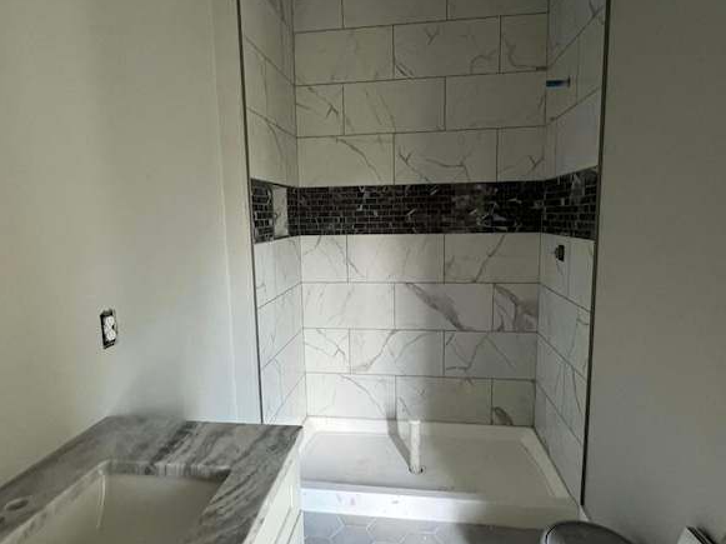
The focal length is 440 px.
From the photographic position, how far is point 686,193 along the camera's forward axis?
1148 mm

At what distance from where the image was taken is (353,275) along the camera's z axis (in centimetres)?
263

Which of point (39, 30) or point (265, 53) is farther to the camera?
point (265, 53)

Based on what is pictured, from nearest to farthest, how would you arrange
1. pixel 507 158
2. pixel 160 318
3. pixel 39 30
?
pixel 39 30 → pixel 160 318 → pixel 507 158

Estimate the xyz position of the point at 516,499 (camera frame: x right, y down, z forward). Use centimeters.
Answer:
(69, 103, 200)

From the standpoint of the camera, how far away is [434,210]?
2517 millimetres

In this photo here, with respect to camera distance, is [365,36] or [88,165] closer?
[88,165]

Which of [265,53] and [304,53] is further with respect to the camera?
[304,53]

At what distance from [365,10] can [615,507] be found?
258 cm

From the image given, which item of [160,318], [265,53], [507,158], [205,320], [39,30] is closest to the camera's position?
[39,30]

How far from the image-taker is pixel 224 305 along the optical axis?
1.80 meters

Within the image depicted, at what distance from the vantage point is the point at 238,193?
5.91 ft

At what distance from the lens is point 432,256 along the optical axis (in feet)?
8.37

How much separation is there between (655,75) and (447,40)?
4.46 ft

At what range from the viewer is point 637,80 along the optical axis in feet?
4.55

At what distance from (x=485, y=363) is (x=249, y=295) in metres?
1.46

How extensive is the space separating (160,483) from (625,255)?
4.87 ft

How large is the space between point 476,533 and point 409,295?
1.23 meters

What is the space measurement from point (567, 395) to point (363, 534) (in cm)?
110

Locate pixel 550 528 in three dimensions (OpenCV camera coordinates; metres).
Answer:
(0.62, 0.85, 1.46)

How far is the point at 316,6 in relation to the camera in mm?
2464

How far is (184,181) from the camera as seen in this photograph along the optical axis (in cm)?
151

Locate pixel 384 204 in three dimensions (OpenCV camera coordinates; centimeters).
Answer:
(12, -39, 255)
